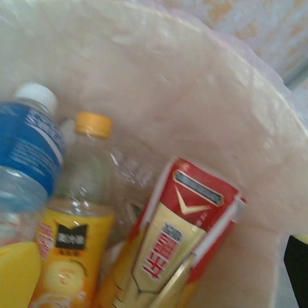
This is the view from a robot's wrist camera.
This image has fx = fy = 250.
Operator: Q: distance between the yellow-labelled bottle seen at <74, 240> and the spot at <262, 242>? Roughly is fine.
Robot: 0.14 m
Operator: In the actual world, the blue-labelled bottle seen at <10, 157> is how far from the spot at <160, 208>? Roughly is fine.
Robot: 0.10 m
Operator: How far away from the viewer does the yellow-labelled bottle seen at <74, 240> sit? Roughly is fine.
Robot: 0.19 m
Operator: depth from camera for the spot at <88, 202>
Roughly is fine.
Robot: 0.20 m
Operator: Okay, the blue-labelled bottle seen at <10, 157> versus the spot at <262, 242>: which one's closer to the camera?
Robot: the blue-labelled bottle seen at <10, 157>
